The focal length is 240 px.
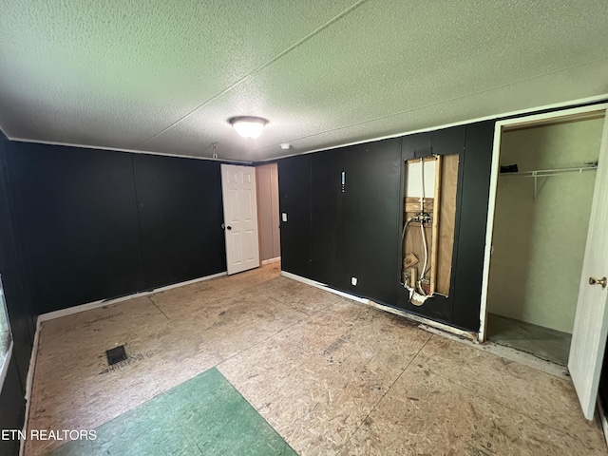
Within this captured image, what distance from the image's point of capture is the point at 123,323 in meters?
2.99

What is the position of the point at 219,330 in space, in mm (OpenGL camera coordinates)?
(-993, -1207, -2811)

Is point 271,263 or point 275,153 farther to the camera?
point 271,263

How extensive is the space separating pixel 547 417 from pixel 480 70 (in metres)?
2.34

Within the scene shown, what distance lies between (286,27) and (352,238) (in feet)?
9.29

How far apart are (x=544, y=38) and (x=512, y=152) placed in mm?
2075

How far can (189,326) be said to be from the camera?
290 cm

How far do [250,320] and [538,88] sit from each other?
3.44 metres

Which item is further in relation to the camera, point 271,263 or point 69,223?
point 271,263

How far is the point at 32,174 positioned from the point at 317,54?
3.87 meters

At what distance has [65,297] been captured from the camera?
3225mm

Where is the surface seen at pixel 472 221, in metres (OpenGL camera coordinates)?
(1.74, 0.06, -2.46)

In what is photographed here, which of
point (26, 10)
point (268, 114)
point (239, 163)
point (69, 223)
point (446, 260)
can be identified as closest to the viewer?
point (26, 10)

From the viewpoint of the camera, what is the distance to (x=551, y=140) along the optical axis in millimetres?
2516

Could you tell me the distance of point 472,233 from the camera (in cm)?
247

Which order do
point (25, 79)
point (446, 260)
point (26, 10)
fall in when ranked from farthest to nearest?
point (446, 260) → point (25, 79) → point (26, 10)

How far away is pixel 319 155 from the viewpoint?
380cm

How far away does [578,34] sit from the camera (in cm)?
107

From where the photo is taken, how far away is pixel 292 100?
1798 millimetres

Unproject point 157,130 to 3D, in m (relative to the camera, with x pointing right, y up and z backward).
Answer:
(-1.57, 1.04, -2.55)

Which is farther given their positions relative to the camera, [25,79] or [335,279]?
[335,279]

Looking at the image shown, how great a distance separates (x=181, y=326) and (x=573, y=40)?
3.89 m

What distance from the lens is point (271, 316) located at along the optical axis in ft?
10.2
